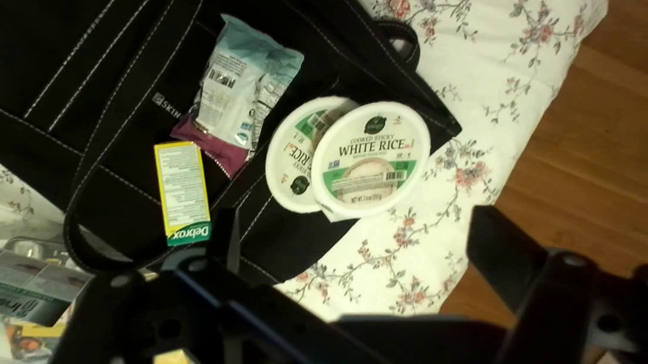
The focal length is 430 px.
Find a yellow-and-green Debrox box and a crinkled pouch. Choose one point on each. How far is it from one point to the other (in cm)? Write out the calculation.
Yellow-and-green Debrox box: at (182, 190), depth ~ 43.9 cm
Crinkled pouch: at (237, 87), depth ~ 39.7 cm
Gap in the image plane ~ 11.4 cm
Depth gap = 43.9 - 39.7 = 4.2 cm
Total distance = sqrt(gap in the image plane**2 + depth gap**2) = sqrt(11.4**2 + 4.2**2) = 12.1 cm
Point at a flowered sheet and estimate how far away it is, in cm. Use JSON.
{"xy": [508, 61], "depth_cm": 48.4}
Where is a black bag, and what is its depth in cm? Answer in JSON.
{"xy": [184, 66], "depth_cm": 45.4}
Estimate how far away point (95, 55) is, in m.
0.438
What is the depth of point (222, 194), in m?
0.479
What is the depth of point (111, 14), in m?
0.429
